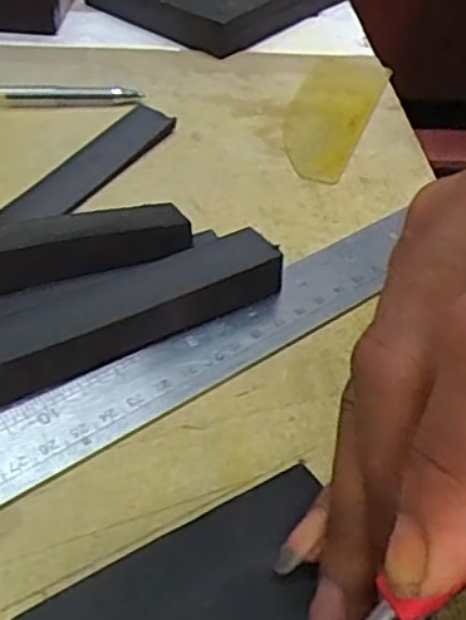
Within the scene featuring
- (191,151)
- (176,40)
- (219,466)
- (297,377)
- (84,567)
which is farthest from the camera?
(176,40)

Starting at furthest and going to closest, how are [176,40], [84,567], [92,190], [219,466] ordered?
[176,40] → [92,190] → [219,466] → [84,567]

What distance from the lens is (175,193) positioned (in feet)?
1.069

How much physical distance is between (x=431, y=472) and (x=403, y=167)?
0.245 metres

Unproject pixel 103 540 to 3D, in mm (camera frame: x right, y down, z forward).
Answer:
(-35, 61, 206)

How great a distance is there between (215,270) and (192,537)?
101 millimetres

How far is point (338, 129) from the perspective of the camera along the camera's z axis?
14.64 inches

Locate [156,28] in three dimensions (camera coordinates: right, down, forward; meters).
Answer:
(-0.047, -0.174, 0.449)

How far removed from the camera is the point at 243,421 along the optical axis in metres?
0.237

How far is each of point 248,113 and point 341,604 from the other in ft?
0.893

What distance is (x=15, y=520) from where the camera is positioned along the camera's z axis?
0.208 metres

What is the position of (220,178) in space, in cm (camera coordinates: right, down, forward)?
(-0.6, -6.0, 33.6)

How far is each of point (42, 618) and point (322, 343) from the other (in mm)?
132

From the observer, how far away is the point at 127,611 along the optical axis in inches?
6.76

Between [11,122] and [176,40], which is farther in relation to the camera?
[176,40]

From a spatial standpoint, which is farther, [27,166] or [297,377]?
[27,166]

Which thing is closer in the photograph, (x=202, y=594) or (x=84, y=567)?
(x=202, y=594)

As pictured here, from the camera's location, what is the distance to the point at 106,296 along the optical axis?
0.817 feet

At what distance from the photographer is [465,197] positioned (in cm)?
14.9

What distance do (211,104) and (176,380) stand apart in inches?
7.59

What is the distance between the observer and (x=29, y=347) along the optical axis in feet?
0.748

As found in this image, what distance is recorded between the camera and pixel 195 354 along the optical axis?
0.831ft

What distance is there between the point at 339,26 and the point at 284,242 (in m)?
0.238
